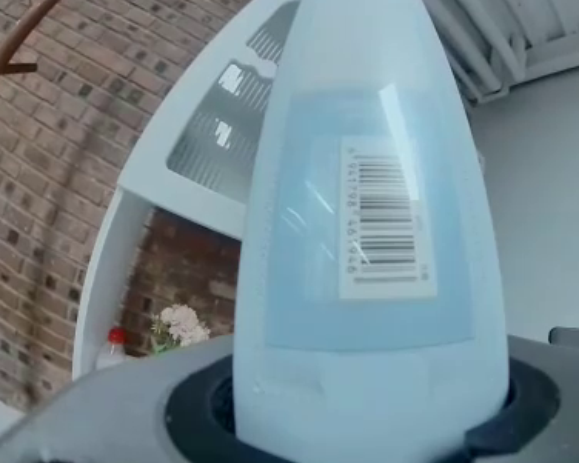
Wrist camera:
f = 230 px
estimated depth of the box at <364, 280> (cm)	6.0
range to the barcode label at <379, 219> (cm)	6.3
camera depth of the spot at pixel <542, 333> (cm)	58.7
estimated depth of the spot at pixel <518, 320> (cm)	70.5
the spot at pixel <411, 203> observed depth (cm)	6.2
